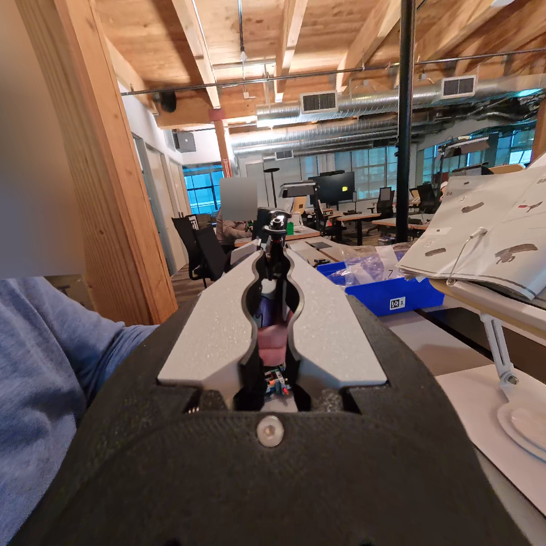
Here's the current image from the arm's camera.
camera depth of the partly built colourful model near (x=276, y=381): 38 cm
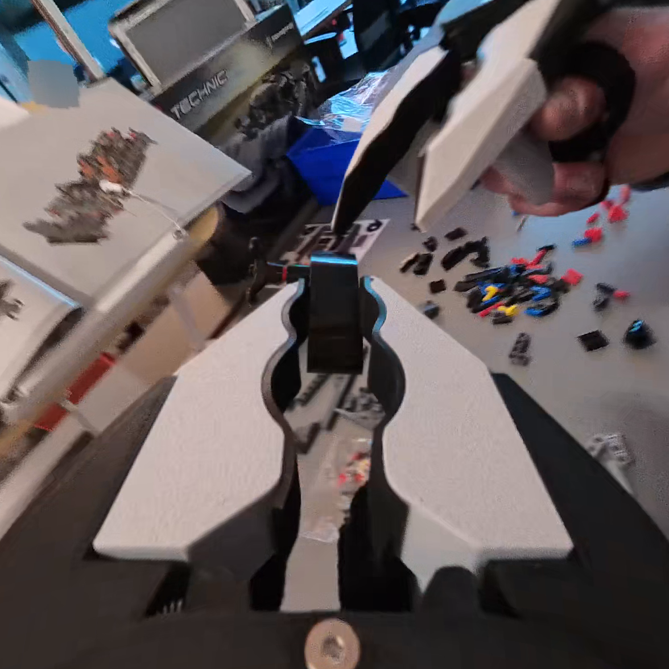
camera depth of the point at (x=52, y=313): 35 cm
